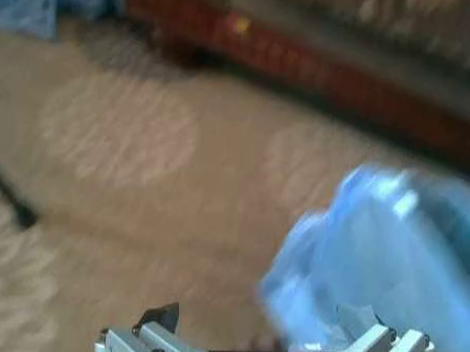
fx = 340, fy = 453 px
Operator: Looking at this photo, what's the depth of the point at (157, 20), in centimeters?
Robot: The camera is 90.8 centimeters from the point at (157, 20).
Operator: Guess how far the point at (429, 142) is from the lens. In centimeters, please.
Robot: 90.7 centimeters or so.
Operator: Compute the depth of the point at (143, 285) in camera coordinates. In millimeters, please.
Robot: Roughly 540 millimeters.
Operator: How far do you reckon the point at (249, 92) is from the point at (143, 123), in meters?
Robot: It's about 0.377 meters.
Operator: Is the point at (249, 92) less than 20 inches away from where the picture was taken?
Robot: No
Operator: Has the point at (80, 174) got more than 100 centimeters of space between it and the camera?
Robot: No
